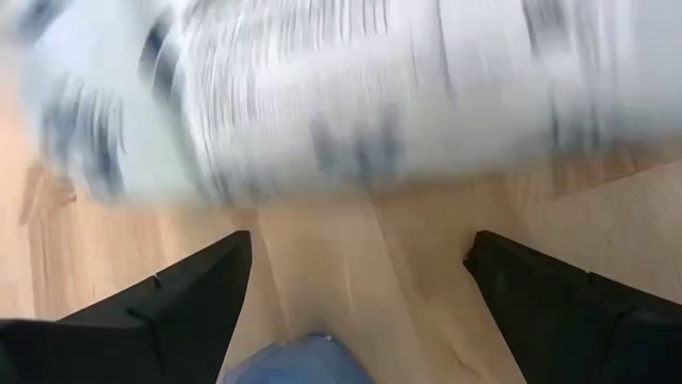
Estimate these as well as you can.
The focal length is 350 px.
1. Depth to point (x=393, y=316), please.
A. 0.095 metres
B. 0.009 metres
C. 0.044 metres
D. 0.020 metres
A
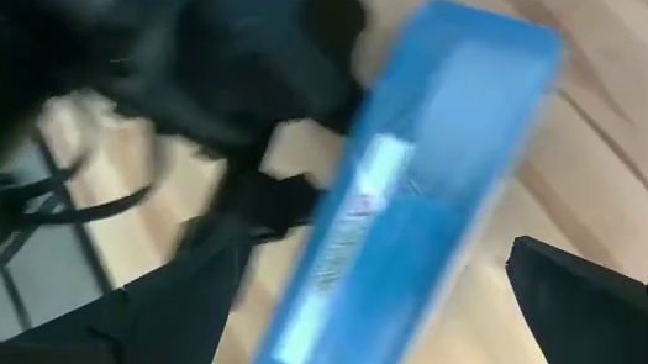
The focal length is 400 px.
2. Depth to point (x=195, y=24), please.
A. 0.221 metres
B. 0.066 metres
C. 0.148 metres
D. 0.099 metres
C
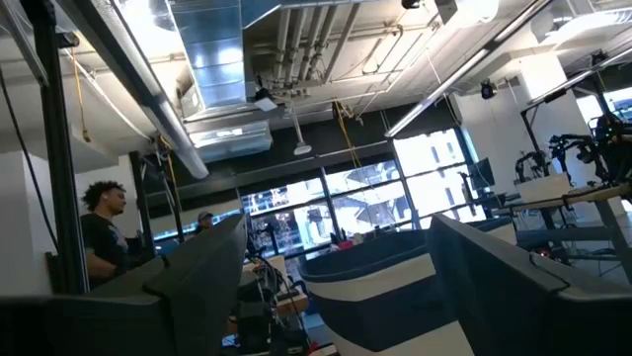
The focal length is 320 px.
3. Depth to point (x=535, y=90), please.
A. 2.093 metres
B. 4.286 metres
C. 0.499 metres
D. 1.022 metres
B
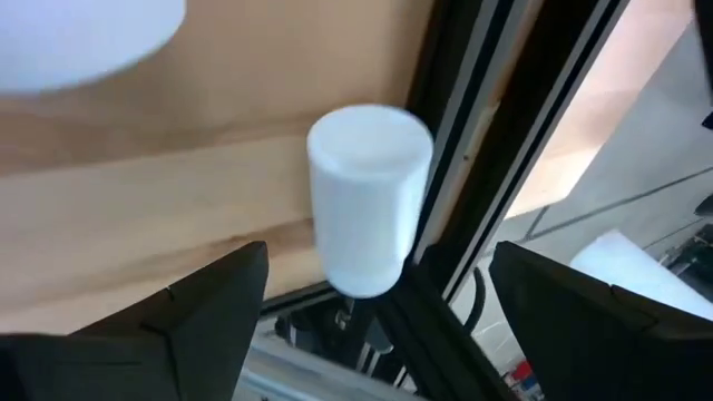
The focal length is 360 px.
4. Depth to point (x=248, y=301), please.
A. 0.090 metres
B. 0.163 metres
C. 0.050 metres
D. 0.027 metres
A
